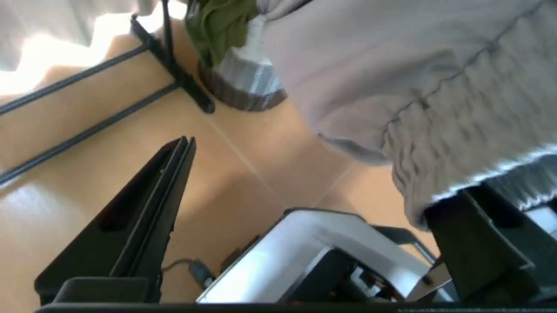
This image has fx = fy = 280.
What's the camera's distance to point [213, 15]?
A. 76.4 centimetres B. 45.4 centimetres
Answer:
B
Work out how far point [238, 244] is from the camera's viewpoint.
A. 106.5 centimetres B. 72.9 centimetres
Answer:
B
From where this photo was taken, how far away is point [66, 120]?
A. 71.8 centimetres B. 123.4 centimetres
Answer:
A
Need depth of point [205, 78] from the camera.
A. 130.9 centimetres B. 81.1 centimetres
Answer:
B
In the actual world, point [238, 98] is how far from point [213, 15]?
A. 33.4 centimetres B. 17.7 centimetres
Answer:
A
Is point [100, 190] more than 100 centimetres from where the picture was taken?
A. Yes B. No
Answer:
B
